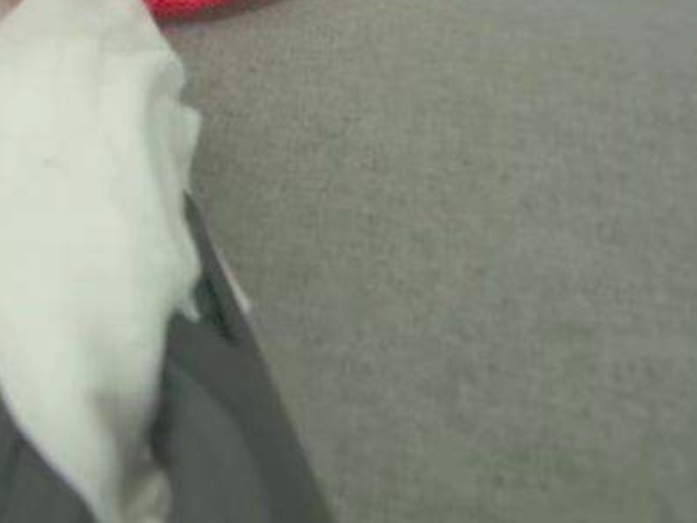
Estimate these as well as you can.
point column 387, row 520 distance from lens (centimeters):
15
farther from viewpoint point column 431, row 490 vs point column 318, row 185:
point column 318, row 185
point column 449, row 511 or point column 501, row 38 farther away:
point column 501, row 38
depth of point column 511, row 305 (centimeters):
18
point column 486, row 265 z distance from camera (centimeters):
18
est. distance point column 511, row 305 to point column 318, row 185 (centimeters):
5
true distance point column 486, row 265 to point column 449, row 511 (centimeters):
5
